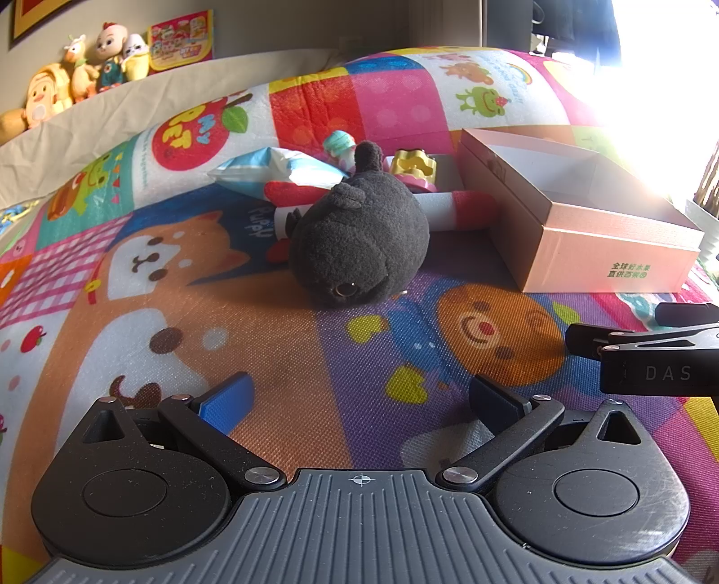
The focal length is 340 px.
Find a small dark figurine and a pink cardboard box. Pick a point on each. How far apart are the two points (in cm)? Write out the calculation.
Small dark figurine: at (358, 246), depth ≈ 15.8 cm
Pink cardboard box: at (578, 226), depth ≈ 17.7 cm
Offset in the image plane ≈ 14.0 cm
Depth offset = 17.7 - 15.8 = 1.9 cm
Total distance = sqrt(offset in the image plane^2 + depth offset^2) = sqrt(14.0^2 + 1.9^2) = 14.1 cm
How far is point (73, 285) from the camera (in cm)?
22.1
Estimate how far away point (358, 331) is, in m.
0.186
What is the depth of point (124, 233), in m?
0.292
